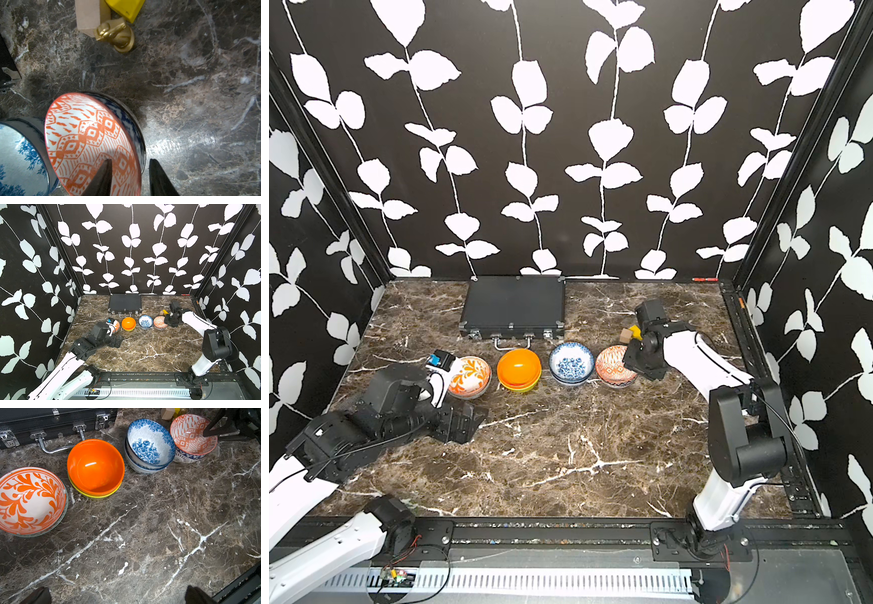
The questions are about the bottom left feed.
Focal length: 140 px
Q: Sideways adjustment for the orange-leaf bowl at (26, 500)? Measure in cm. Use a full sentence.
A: With respect to the gripper tips, the lateral displacement of the orange-leaf bowl at (26, 500) is 17.2 centimeters to the left.
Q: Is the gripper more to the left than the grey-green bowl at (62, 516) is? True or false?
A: false
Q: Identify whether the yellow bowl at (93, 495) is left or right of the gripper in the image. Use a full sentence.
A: Horizontally, the yellow bowl at (93, 495) is offset from the gripper to the left.
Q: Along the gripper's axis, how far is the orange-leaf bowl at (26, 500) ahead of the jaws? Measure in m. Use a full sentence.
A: Projected onto the approach axis, the distance from the fingertips to the orange-leaf bowl at (26, 500) comes to 0.187 meters.
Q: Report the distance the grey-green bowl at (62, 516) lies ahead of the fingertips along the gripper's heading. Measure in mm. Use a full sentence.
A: Ignoring sideways offset, the grey-green bowl at (62, 516) is ahead of the fingertips along the approach axis by 152 millimeters.
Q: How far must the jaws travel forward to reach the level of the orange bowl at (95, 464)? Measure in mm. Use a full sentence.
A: The approach depth from the fingertips to the orange bowl at (95, 464) is about 258 millimeters.
